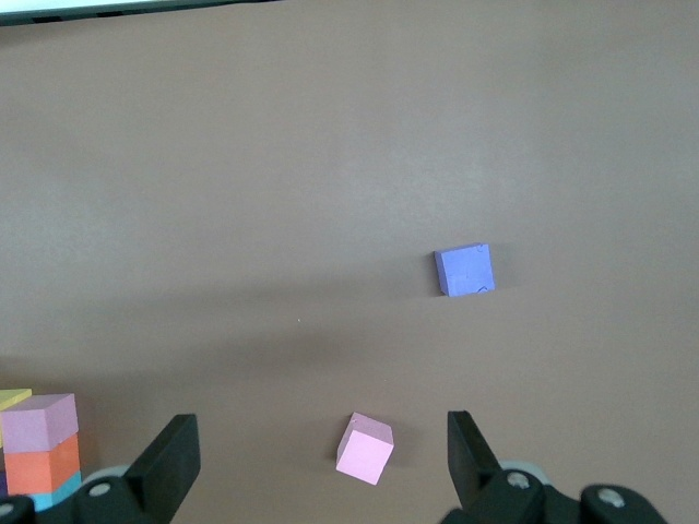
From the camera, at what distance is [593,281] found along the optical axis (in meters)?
0.60

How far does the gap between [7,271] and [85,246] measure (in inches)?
4.93

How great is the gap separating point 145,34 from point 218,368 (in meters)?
0.49

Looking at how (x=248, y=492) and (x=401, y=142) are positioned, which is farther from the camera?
(x=248, y=492)

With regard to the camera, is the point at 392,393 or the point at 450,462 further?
the point at 392,393

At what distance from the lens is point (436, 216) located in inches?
23.47

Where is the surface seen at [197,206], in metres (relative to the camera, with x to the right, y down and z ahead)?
(-0.222, -0.081, 0.604)

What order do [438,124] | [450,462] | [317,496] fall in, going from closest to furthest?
[450,462], [438,124], [317,496]

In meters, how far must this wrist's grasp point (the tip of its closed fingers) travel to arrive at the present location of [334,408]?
0.48

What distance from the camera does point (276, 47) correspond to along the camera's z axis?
0.59 metres

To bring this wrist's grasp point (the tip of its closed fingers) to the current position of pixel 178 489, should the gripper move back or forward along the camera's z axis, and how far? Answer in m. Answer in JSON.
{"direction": "back", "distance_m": 0.032}

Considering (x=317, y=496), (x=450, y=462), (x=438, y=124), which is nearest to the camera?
(x=450, y=462)

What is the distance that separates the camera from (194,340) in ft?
2.03

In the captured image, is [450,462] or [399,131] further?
[399,131]

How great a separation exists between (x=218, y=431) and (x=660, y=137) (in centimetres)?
75.8

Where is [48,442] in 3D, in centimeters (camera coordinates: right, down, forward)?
(-41.8, 24.7, 57.6)

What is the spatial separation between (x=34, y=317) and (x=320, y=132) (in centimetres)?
50.3

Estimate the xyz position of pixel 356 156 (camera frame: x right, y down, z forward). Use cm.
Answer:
(0.6, -15.0, 59.3)

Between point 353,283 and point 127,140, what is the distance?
383 millimetres

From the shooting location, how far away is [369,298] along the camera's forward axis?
60.7 centimetres

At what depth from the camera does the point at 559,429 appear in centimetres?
61.2

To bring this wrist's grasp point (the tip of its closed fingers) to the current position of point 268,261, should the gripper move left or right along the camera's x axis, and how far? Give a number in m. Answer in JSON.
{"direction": "left", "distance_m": 0.109}

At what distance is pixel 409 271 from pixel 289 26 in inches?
14.95

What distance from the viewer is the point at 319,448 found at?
62.3cm

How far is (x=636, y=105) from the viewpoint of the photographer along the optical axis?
57.8 centimetres

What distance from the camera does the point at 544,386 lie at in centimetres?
60.9

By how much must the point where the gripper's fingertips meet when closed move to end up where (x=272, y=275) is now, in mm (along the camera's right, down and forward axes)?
(-103, -43, 444)
